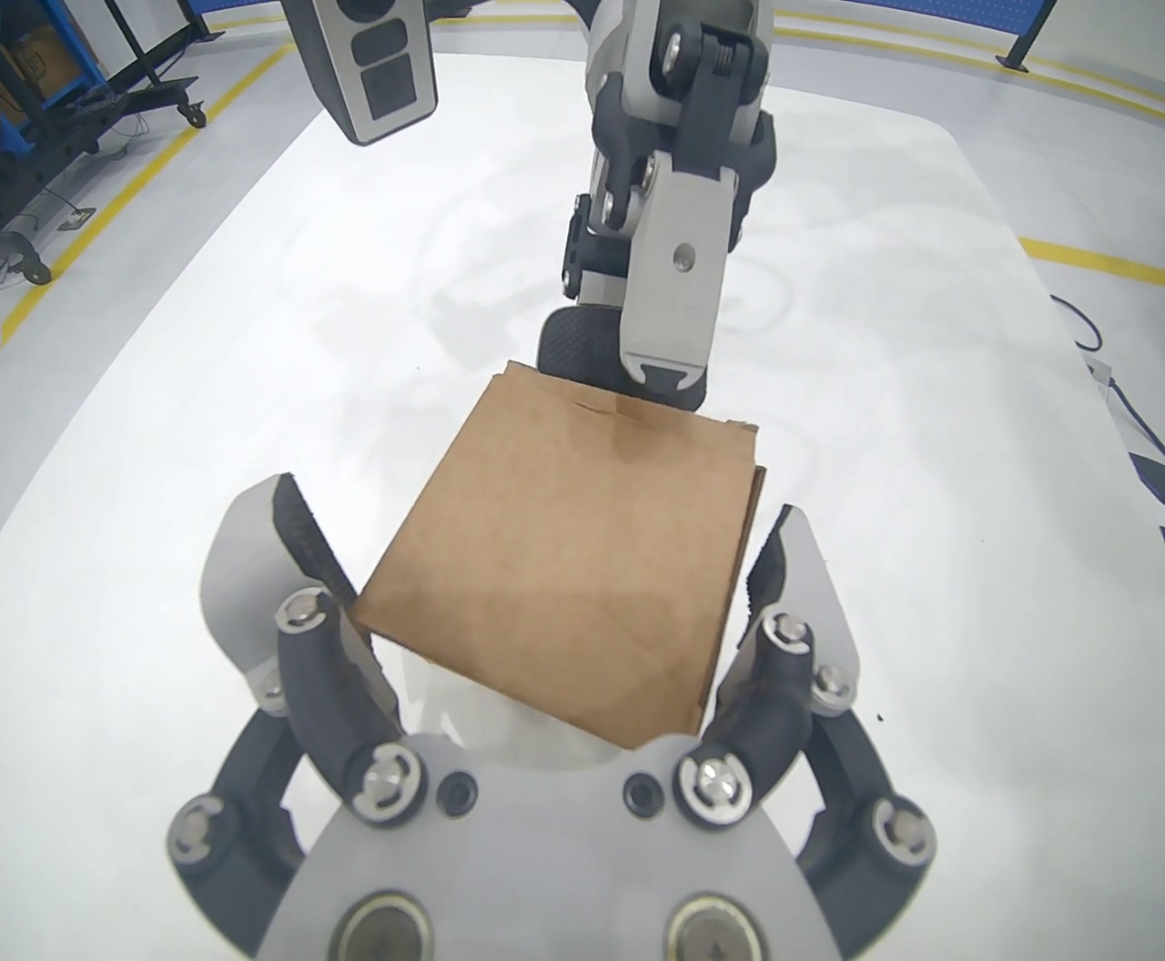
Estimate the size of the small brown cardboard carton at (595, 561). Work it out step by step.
Physical span ≈ 8.2 cm
Endpoints: (410, 513), (730, 597)
Span in the image = √((730 − 410)² + (597 − 513)²) = 331 px
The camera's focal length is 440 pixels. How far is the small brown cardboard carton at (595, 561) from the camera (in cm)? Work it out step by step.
Distance from the camera = focal length × physical span / span in the image = 440 × 8.2 / 331 = 10.9 cm
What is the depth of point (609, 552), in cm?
10.5
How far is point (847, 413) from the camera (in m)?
0.229
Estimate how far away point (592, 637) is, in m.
0.096
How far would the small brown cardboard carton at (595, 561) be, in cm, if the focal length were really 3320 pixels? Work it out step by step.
Distance from the camera = focal length × physical span / span in the image = 3320 × 8.2 / 331 = 82.2 cm
